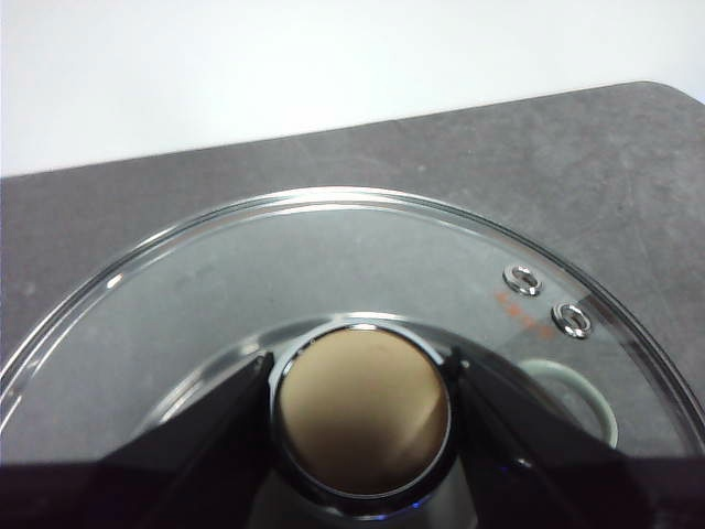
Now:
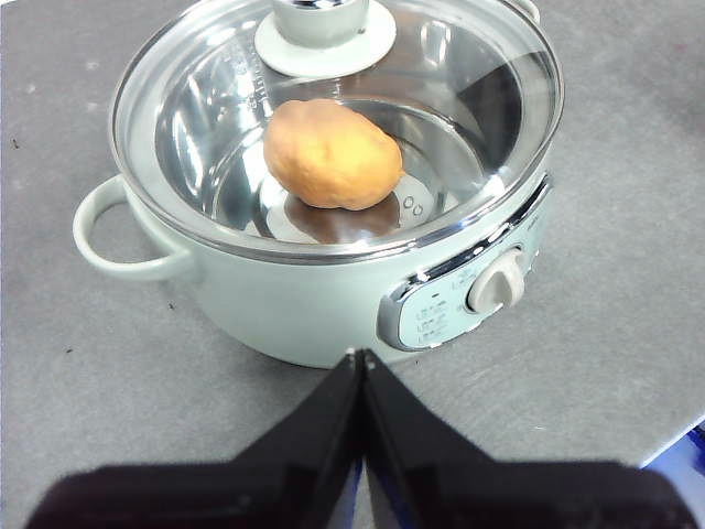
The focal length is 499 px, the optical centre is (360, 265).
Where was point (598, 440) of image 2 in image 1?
out of view
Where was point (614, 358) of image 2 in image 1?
out of view
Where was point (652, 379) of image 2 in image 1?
out of view
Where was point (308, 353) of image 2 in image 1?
out of view
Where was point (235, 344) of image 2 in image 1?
out of view
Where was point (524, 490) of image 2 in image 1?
on the gripper
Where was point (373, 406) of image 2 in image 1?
on the gripper
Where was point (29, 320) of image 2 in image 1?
out of view
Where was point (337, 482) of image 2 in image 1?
on the gripper
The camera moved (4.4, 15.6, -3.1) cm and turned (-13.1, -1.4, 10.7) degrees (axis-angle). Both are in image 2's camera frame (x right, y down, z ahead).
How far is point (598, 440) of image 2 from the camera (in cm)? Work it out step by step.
In image 1: out of view, so can't triangulate
Depth by eye ≈ 29.4 cm
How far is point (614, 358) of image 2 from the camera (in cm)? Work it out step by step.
In image 1: out of view, so can't triangulate
Depth by eye ≈ 31.9 cm
